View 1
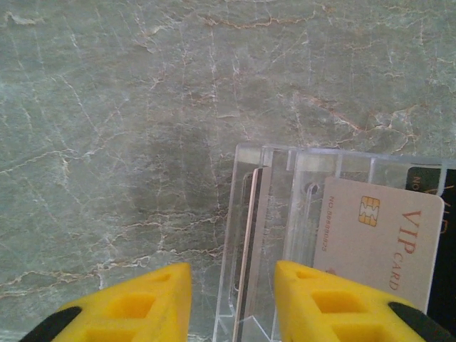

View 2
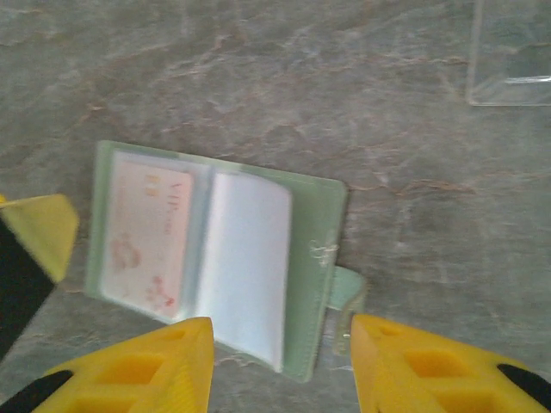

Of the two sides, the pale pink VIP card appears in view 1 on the right.
